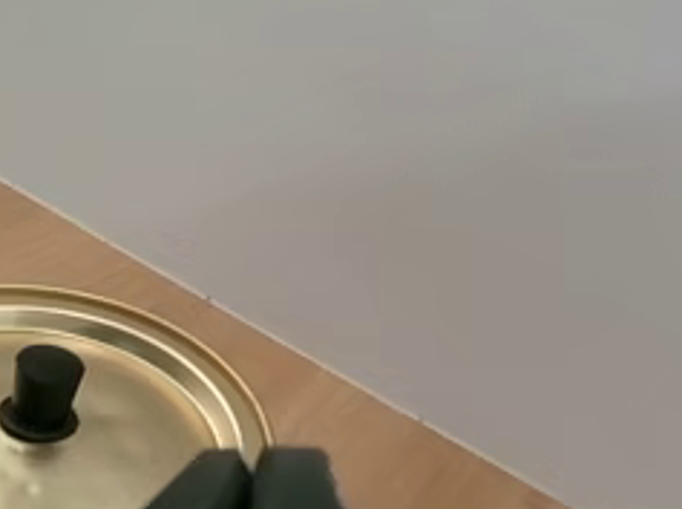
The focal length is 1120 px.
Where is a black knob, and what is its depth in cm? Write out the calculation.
Pixel: (38, 415)
Edges: (33, 442), (48, 345)
Span in pixels = sqrt((48 - 33)^2 + (442 - 345)^2) = 98 px
Actual span: about 3.3 cm
Distance from the camera = focal length * actual span / span in pixels = 1120 * 3.3 / 98 = 37.7 cm
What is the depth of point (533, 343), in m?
0.540
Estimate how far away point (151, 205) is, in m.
0.621
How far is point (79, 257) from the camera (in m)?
0.617
